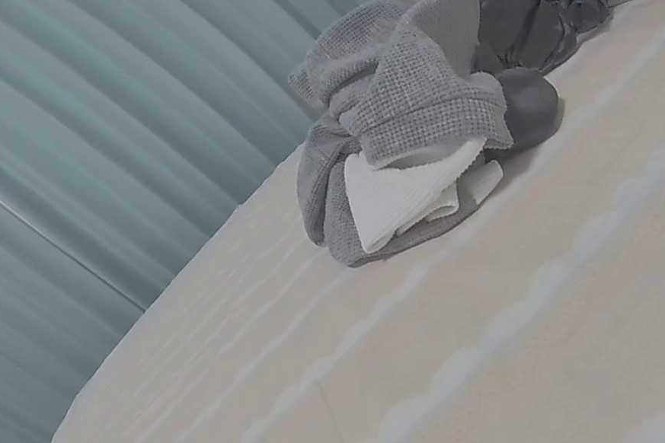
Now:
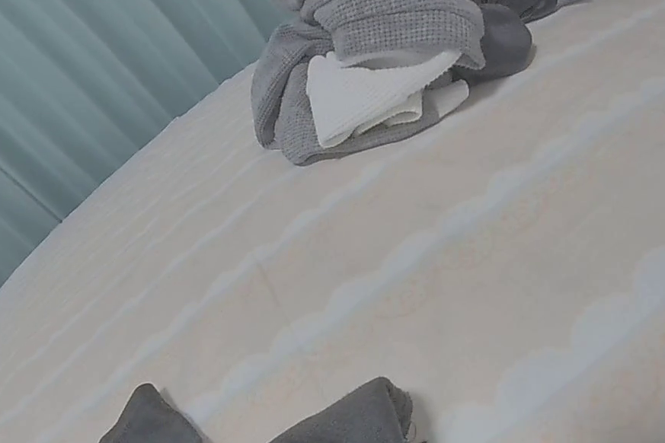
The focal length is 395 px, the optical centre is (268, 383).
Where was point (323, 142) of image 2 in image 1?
[367, 248]
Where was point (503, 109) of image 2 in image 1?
[539, 186]
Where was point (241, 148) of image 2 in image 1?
[298, 244]
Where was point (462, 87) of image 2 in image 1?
[495, 168]
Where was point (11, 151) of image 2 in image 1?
[90, 250]
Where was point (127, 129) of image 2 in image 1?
[195, 219]
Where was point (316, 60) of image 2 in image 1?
[351, 159]
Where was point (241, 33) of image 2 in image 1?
[286, 113]
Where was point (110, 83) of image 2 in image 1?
[173, 178]
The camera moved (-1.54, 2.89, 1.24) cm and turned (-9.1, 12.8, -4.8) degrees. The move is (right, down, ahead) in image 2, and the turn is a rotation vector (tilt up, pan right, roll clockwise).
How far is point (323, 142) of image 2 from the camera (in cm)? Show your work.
In image 1: (367, 248)
Lens distortion: too large to triangulate
Depth by eye ≈ 22.1 cm
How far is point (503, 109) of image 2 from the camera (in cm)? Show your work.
In image 1: (539, 186)
Lens distortion: too large to triangulate
Depth by eye ≈ 16.9 cm
